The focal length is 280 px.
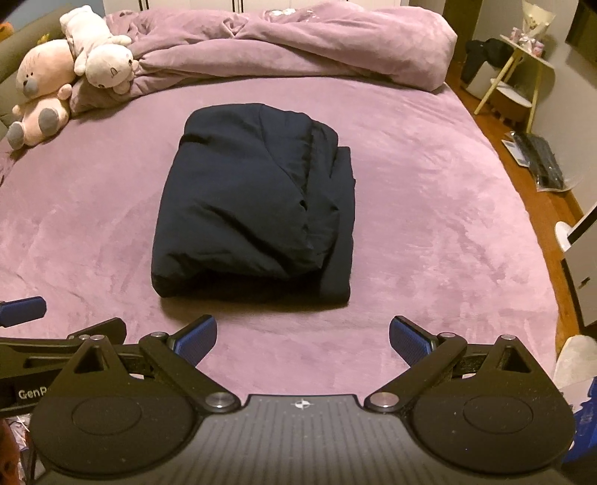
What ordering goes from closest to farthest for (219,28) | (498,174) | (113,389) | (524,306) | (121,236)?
(113,389), (524,306), (121,236), (498,174), (219,28)

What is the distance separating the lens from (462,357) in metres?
0.08

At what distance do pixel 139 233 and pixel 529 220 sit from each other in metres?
0.76

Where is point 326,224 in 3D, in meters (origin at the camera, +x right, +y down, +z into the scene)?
(0.028, -0.033, 0.316)

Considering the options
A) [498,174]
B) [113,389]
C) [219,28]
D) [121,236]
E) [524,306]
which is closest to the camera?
[113,389]

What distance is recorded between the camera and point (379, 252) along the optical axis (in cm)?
39.1

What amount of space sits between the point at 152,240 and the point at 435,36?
89.8 cm

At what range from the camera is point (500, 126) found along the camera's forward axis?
1.56 metres

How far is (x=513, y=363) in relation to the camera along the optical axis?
0.220 feet

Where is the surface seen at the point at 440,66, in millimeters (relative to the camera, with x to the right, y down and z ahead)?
(408, -554, 612)

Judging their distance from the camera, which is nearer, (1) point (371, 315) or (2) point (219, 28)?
(1) point (371, 315)

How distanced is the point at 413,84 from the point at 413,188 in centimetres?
46.0

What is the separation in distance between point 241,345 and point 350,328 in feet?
0.45

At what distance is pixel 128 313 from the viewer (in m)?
0.34

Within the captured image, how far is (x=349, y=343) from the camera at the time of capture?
0.33 m

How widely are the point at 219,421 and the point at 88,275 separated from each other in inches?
18.49

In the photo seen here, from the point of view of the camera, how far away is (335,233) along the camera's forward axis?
1.070 feet

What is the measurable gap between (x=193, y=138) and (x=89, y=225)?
0.27 meters

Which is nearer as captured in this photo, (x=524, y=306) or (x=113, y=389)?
(x=113, y=389)

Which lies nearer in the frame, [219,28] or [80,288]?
[80,288]

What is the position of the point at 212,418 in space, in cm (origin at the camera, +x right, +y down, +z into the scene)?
(-1.9, 3.5, 5.0)

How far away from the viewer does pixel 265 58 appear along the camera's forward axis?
65.9 cm

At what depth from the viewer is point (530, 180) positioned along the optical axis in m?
1.26
